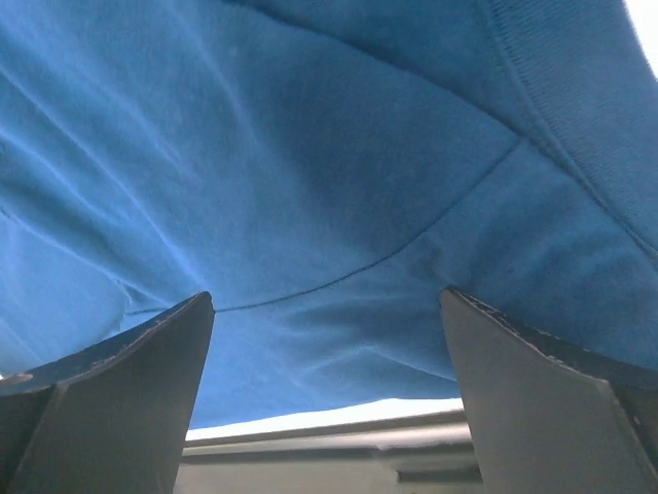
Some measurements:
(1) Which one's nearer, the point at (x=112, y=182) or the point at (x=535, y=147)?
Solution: point at (x=535, y=147)
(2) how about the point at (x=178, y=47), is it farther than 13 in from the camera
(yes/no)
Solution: No.
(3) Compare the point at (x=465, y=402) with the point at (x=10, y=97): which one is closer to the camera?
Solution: point at (x=465, y=402)
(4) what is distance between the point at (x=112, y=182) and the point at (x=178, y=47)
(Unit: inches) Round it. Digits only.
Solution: 3
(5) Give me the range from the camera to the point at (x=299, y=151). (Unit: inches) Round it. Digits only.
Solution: 5
